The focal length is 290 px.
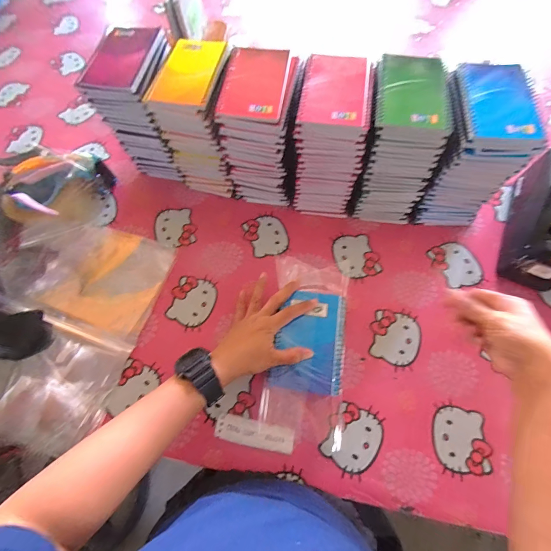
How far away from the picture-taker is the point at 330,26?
0.77m

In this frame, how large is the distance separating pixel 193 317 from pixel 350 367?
0.25m

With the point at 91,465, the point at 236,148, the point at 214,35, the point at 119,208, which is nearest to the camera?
the point at 91,465

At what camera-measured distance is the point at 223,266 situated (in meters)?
0.49

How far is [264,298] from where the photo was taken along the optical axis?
1.388ft

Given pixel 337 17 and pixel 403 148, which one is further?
pixel 337 17

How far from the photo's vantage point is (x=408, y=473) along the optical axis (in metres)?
0.38

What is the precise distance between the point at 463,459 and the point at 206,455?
1.114 ft

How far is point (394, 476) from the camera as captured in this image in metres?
0.38

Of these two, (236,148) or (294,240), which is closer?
(236,148)

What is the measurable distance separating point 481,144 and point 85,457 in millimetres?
550

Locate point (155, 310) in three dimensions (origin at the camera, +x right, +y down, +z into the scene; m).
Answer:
(-0.190, 0.056, 0.463)

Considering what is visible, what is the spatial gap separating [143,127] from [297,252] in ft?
1.02

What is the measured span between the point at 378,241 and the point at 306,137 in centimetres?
21.4

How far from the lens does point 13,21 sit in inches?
30.40

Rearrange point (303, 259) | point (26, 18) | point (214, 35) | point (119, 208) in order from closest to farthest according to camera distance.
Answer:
point (303, 259) < point (119, 208) < point (214, 35) < point (26, 18)

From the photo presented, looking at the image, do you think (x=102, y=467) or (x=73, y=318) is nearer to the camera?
(x=102, y=467)

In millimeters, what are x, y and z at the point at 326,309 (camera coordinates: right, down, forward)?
(71, 47, 403)

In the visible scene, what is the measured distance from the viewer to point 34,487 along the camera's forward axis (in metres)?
0.26

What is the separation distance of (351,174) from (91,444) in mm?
454

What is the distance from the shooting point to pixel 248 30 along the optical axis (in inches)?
28.62

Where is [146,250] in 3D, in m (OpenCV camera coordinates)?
(-0.220, -0.042, 0.498)

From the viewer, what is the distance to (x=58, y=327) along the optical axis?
0.45m
